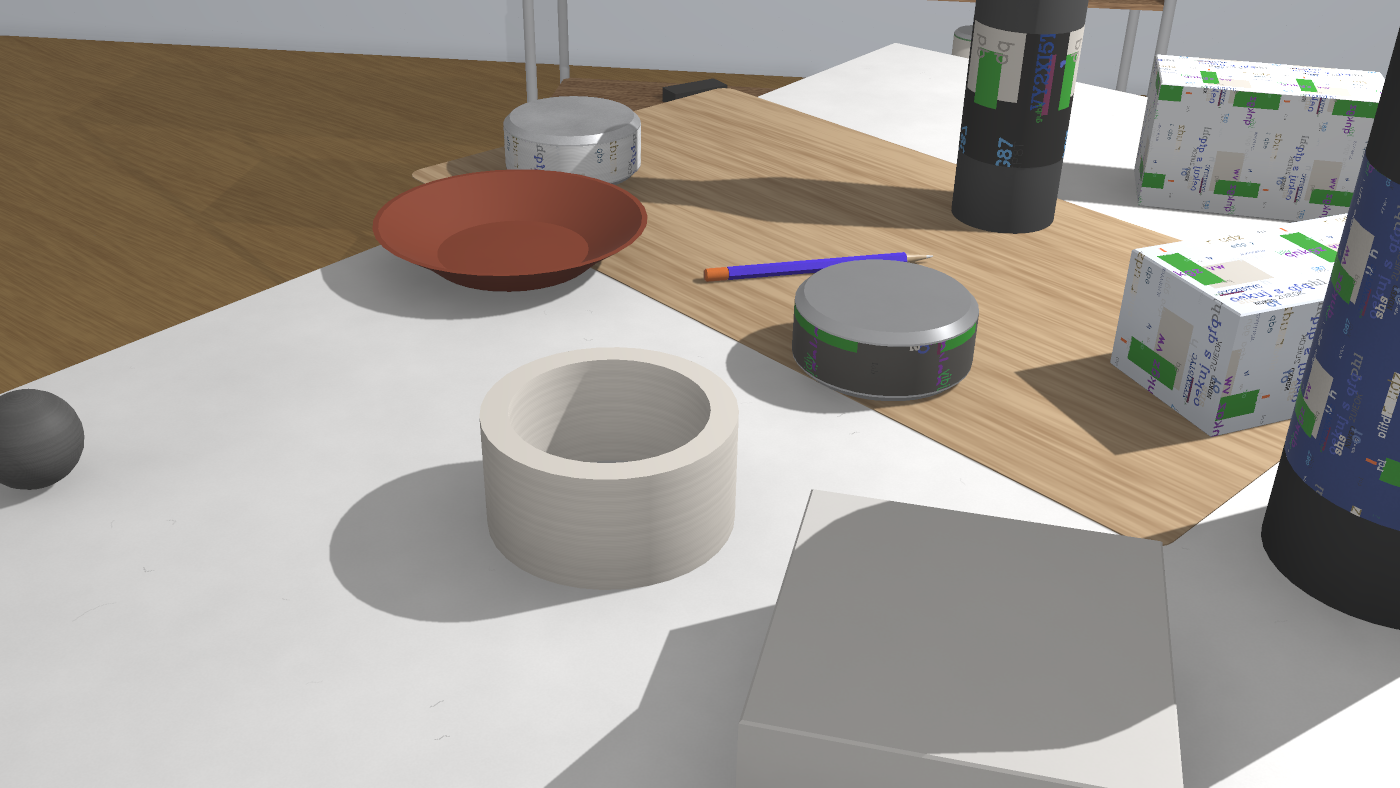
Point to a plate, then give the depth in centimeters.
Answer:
(510, 227), 76.3 centimeters

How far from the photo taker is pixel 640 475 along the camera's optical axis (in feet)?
1.538

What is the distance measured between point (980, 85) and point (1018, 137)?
3.6cm

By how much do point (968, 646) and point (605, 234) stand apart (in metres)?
0.406

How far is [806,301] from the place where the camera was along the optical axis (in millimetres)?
619

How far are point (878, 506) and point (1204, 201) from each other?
1.492ft

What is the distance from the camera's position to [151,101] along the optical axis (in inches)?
150.53

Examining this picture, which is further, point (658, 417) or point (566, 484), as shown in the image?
point (658, 417)

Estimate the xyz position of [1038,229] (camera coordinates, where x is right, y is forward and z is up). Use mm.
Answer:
(196, 782, 95)

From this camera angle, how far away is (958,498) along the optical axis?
1.788ft

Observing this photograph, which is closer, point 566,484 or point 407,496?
point 566,484

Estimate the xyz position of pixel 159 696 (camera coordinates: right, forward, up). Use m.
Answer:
(-0.175, 0.439, -0.098)

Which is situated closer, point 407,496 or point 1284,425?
point 407,496

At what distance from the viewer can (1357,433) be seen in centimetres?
46.0

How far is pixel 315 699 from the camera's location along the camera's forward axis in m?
0.439

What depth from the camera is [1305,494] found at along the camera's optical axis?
487 millimetres

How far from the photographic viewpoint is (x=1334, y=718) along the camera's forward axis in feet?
1.441

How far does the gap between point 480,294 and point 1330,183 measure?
1.619 ft
